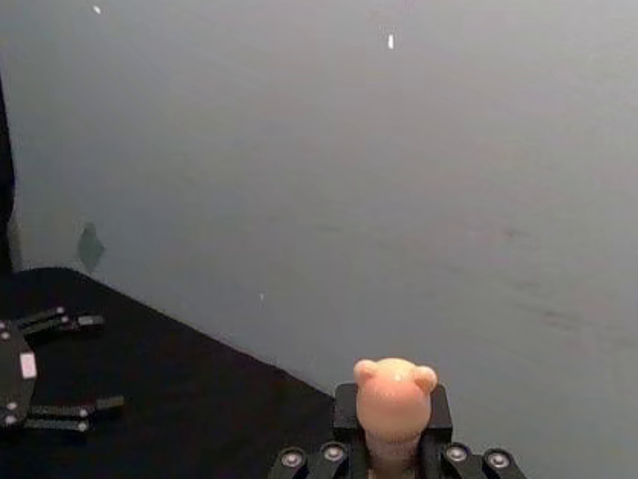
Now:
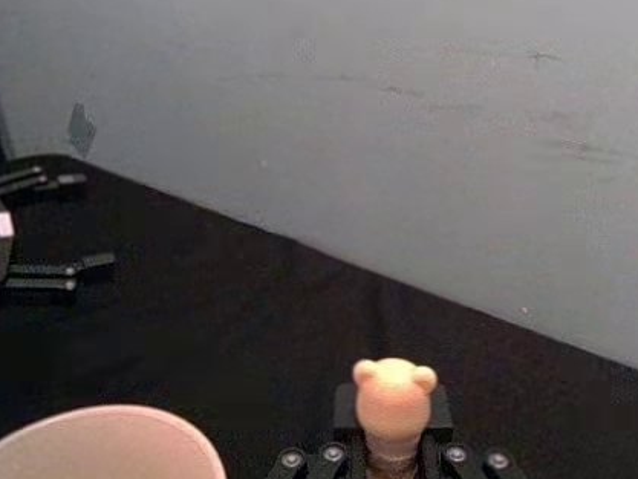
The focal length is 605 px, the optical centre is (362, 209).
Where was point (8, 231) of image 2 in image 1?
[31, 372]
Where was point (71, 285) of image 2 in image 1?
[83, 426]
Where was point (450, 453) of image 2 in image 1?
on the gripper
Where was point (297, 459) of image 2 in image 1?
on the gripper
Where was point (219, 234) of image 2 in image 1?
[214, 363]
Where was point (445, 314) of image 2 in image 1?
hidden
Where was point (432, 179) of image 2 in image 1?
[415, 328]
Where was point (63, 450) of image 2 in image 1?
out of view
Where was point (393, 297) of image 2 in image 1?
hidden
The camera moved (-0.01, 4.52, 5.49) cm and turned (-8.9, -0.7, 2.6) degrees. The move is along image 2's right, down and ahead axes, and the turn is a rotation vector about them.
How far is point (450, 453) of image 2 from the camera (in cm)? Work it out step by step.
Same point in image 1: it moves with the camera, so can't triangulate
Depth by eye: about 13.4 cm
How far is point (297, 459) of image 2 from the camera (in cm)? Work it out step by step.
Same point in image 1: it moves with the camera, so can't triangulate
Depth by eye: about 13.1 cm
